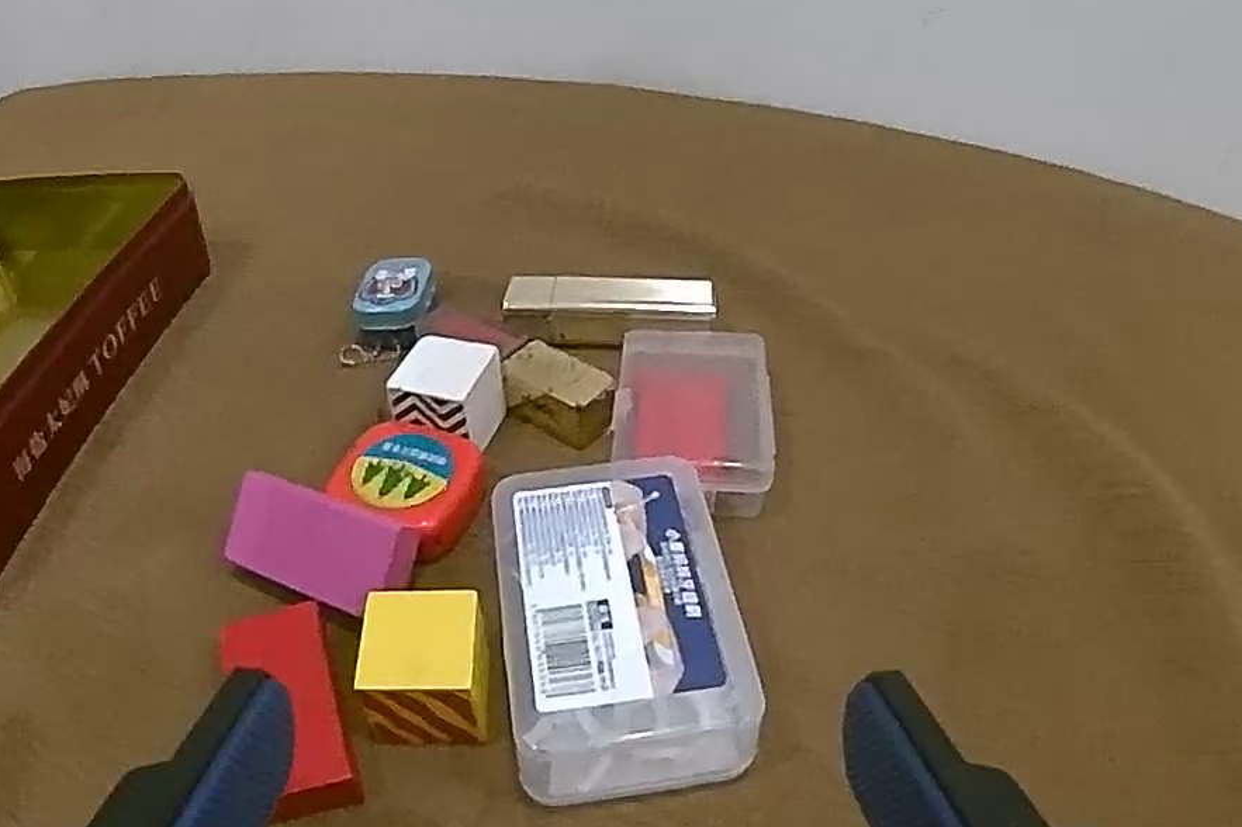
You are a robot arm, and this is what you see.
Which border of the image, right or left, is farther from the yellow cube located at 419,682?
Right.
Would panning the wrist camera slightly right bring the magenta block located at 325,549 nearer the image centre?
No.
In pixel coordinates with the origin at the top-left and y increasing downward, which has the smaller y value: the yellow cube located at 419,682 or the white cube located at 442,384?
The white cube.
